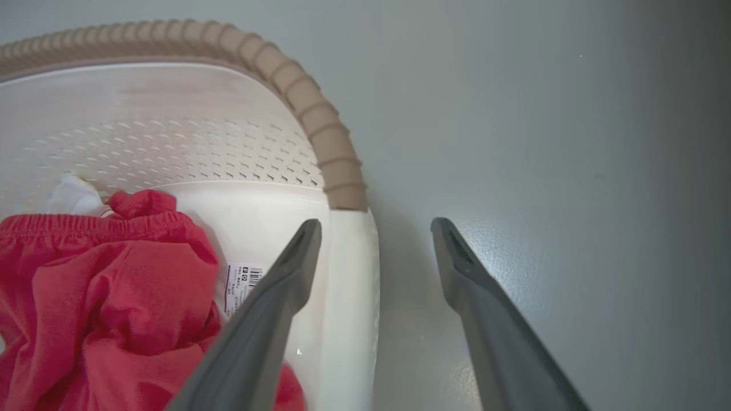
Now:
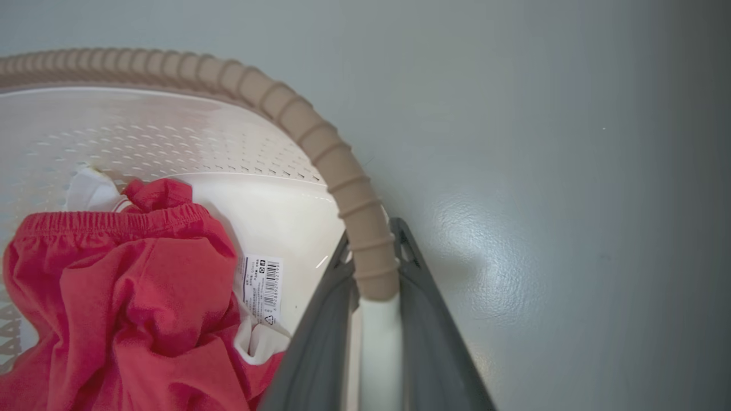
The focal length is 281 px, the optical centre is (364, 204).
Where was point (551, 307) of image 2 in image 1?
[558, 293]
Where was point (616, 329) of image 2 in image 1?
[631, 310]
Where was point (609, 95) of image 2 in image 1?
[585, 74]
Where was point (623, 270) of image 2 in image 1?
[628, 245]
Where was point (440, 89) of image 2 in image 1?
[418, 86]
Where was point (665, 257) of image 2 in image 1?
[669, 227]
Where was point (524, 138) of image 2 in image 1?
[506, 123]
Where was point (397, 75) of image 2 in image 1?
[376, 77]
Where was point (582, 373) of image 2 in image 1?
[602, 363]
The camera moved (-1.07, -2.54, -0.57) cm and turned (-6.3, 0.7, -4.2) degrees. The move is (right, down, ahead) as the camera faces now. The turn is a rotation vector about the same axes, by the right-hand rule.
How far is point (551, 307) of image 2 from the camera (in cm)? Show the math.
In image 1: (558, 293)
Lens distortion: small
Without the rotation = (558, 293) rotated by (6.3, -0.7, 4.2) degrees = (542, 273)
Parallax in y = 273 − 307 = -34 px
Pixels from centre = 273 − 204 = 69 px
Depth = (focal length × move down − pixels from centre × move ahead) / parallax = (281 × (-2.54) − 69 × (-0.57)) / (-34) = (-713.74 − (-39.33)) / (-34) = -674.41 / (-34) = 19.8 cm
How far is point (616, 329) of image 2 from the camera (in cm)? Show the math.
In image 1: (631, 310)
Lens distortion: too large to triangulate
Estimated depth ≈ 18.0 cm
